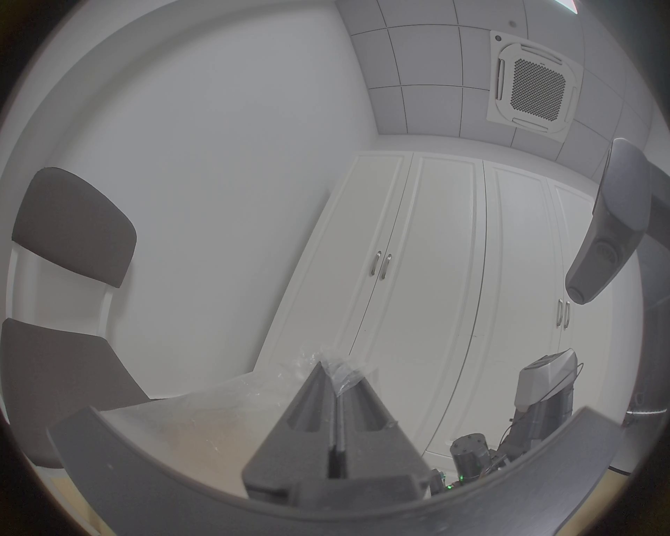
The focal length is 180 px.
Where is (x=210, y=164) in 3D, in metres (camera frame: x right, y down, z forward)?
(-0.488, -0.408, 0.563)

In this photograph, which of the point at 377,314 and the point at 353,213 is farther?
the point at 353,213

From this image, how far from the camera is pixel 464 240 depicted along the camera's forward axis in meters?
0.629

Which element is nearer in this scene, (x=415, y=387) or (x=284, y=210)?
(x=415, y=387)

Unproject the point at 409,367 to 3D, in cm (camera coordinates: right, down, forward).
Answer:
(26.0, 34.5, 55.0)

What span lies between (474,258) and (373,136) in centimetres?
181.8

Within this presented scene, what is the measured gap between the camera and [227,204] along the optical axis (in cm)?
68.3

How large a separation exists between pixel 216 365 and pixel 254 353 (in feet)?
0.872

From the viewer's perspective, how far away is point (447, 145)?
4.754 feet

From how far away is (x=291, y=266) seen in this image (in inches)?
45.28

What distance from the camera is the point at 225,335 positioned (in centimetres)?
82.0

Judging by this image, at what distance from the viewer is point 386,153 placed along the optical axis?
939 millimetres

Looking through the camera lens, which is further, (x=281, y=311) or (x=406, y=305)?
(x=281, y=311)

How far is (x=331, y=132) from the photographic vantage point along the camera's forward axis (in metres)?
1.121

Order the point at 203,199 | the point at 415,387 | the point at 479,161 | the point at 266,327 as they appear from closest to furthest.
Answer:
the point at 415,387 → the point at 203,199 → the point at 479,161 → the point at 266,327

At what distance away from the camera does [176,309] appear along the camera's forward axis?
0.579 meters

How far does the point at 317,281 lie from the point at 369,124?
5.974ft

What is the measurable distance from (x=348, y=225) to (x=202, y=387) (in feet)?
3.761

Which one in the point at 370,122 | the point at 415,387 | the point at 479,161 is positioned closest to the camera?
the point at 415,387

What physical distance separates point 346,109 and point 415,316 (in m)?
1.602

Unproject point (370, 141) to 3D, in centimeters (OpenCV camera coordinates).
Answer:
(38.2, -136.6, 168.2)

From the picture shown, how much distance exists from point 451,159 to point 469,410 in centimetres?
112.4

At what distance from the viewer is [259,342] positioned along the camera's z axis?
1.051 metres
